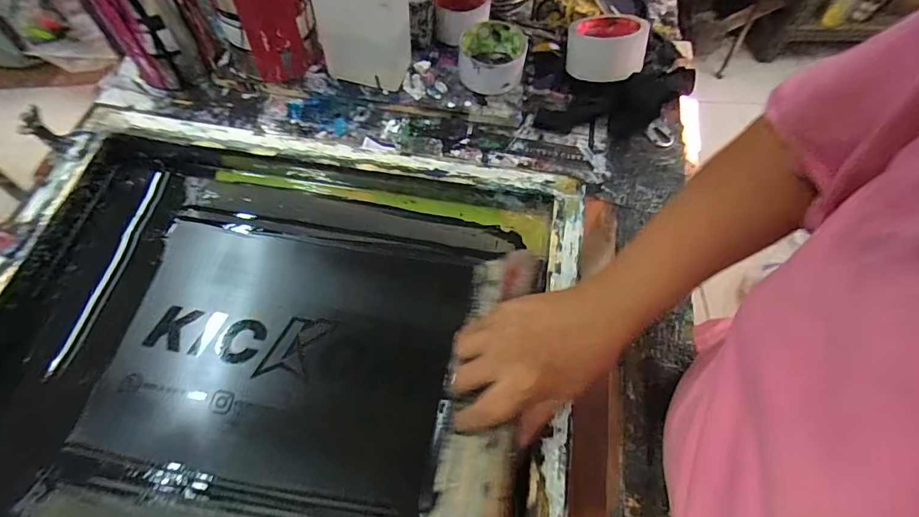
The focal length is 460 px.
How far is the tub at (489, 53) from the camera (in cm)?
59.0
